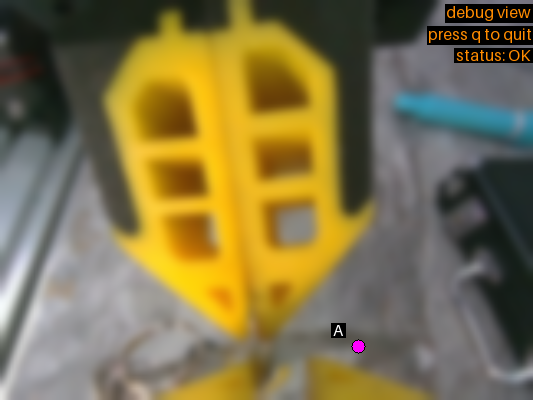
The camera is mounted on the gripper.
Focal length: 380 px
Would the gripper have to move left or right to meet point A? right
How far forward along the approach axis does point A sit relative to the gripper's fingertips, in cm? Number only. 16.3
